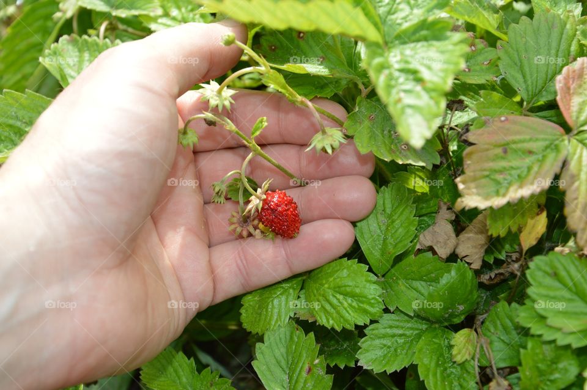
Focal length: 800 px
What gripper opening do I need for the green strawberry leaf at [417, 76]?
3.5 centimetres

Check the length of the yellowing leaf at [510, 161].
4.1 centimetres

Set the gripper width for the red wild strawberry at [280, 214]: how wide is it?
1.4 centimetres

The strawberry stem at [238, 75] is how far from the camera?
27.2 centimetres

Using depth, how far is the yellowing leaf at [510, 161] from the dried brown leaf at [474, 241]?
4.3 centimetres

